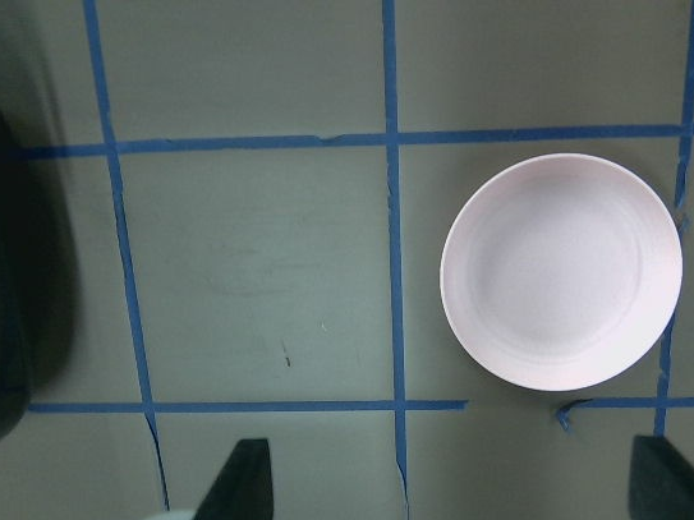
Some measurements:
Q1. Looking at the picture, what's the actual width of the plate located at (559, 277)? In inches, please. Answer in a sentence.
A1. I'd put it at 7.7 inches.

Q2. Could you estimate how far the plate located at (559, 277) is from the camera? In inches, please. Tell me briefly.
A2. About 20.1 inches from the camera.

